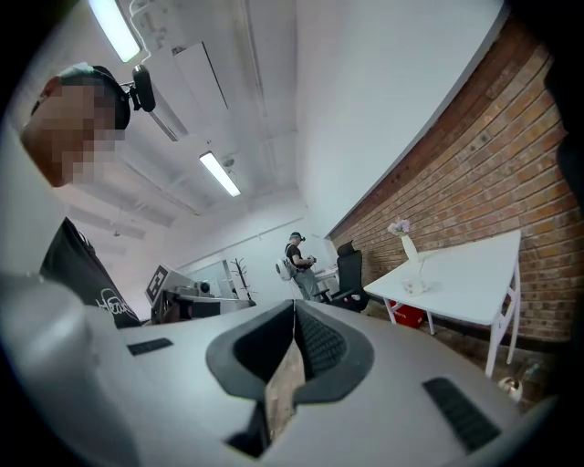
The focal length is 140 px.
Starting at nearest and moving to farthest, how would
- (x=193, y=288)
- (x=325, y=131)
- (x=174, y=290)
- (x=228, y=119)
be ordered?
(x=174, y=290)
(x=193, y=288)
(x=325, y=131)
(x=228, y=119)

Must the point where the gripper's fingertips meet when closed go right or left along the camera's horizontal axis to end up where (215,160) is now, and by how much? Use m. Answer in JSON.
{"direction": "left", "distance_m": 1.179}

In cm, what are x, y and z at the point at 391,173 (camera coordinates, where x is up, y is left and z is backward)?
(50.0, -80.8, -94.6)

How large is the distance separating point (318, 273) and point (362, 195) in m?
1.914

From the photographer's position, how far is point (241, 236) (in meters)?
3.459

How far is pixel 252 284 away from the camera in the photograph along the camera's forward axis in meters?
3.204

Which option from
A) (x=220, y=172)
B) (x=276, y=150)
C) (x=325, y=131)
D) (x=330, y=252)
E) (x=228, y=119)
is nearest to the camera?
(x=325, y=131)

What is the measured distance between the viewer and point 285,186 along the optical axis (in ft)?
12.231

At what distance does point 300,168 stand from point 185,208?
10.265 feet

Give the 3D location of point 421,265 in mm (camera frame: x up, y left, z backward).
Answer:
(-207, -825, -696)

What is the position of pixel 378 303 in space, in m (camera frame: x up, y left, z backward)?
(-1.114, -1.349, -1.876)

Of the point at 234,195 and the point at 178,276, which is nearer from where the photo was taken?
the point at 178,276

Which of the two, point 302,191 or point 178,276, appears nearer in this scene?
point 178,276

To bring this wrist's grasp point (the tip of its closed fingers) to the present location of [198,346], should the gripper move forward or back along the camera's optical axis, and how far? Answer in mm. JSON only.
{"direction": "back", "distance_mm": 70}

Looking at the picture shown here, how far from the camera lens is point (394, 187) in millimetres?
979

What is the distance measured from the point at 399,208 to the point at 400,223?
325 millimetres

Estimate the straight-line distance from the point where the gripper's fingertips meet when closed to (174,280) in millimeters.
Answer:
186

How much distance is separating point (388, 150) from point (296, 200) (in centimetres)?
298.5

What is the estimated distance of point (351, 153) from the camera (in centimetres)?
112.7

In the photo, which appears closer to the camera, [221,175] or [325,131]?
[325,131]

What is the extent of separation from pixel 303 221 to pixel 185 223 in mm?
3563

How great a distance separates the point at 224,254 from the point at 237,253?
1.472 ft

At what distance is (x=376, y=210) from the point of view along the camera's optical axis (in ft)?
4.391

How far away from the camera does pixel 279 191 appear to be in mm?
3715

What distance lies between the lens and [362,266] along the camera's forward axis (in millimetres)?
2117

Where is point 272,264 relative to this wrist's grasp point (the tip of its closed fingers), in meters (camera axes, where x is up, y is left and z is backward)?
(-0.703, 0.526, -3.180)

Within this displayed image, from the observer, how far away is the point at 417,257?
2.518 feet
